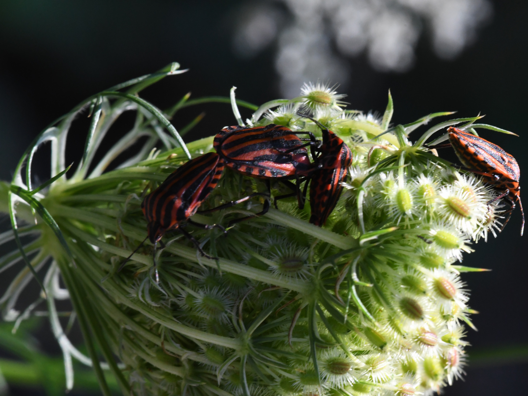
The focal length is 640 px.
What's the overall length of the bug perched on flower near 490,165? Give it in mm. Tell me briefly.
Looks like 13 mm.

